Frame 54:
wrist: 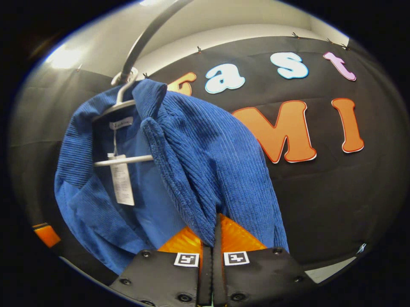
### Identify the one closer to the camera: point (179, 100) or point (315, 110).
point (179, 100)

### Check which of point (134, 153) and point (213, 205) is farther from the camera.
point (134, 153)

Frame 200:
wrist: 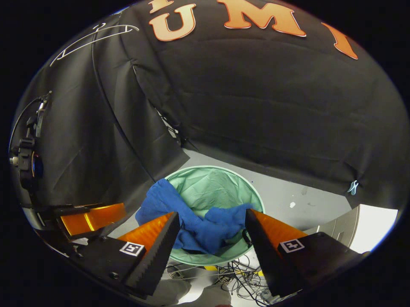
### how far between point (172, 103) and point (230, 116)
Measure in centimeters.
41.1 centimeters

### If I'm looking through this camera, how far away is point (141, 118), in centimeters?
83.2 centimeters

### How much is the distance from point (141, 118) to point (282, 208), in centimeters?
123.8 centimeters

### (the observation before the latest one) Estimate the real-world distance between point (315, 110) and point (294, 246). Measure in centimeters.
82.4 centimeters

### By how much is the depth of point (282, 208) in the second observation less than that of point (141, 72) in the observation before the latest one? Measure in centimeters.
35.2 centimeters

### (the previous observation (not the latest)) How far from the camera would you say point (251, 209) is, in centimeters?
12.3 centimeters

